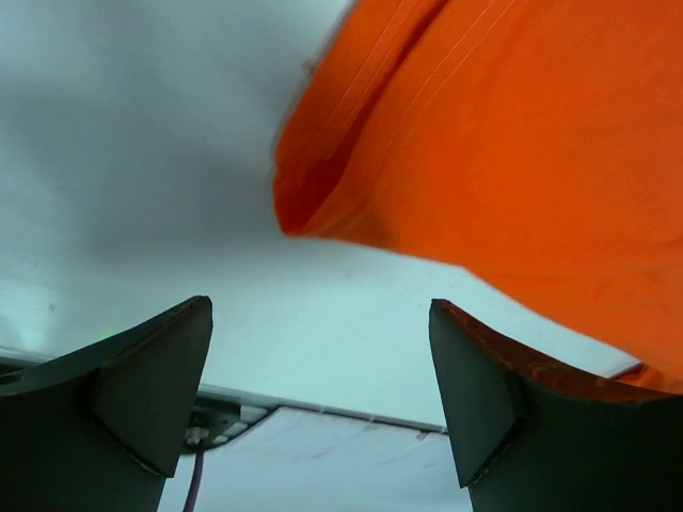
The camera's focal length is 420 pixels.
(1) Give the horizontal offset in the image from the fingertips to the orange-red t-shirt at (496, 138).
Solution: right 2.6 in
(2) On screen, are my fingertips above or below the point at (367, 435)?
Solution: above
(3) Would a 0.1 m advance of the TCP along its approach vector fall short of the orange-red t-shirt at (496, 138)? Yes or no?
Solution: no
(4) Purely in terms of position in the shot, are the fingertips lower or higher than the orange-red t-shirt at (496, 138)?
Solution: lower
